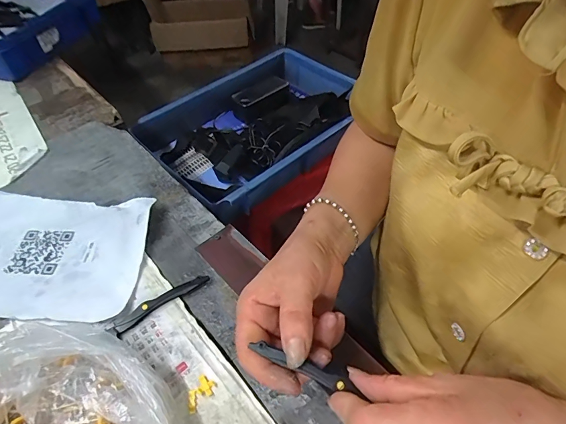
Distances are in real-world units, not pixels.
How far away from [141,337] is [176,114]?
0.511 meters

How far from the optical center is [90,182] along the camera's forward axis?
1.564ft

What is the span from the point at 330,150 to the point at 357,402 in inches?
22.34

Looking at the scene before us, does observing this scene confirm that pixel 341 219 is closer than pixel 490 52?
No

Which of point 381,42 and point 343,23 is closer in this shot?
point 381,42

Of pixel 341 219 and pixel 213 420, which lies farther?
pixel 341 219

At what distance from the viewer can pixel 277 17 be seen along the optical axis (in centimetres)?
192.7

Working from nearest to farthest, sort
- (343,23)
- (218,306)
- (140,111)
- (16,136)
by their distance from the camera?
(218,306) < (16,136) < (343,23) < (140,111)

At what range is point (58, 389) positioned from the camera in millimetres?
281

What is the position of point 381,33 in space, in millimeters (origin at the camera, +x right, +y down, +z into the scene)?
(79, -144, 304)

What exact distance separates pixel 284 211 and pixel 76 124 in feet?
1.232

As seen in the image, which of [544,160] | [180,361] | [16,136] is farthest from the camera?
[16,136]

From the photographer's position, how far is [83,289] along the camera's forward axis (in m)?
0.376

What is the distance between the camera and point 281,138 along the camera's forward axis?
2.335 ft

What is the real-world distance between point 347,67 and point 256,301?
1.894 metres

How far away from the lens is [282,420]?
29.8 centimetres

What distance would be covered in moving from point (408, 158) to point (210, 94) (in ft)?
1.932

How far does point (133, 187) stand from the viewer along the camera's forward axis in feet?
1.535

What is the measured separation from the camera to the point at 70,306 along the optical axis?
362 millimetres

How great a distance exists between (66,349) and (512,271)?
318 mm

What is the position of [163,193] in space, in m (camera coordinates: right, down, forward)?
(-0.147, -0.023, 0.462)

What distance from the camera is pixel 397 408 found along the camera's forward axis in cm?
19.6

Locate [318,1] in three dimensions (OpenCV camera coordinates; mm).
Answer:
(199, -1169, 2083)
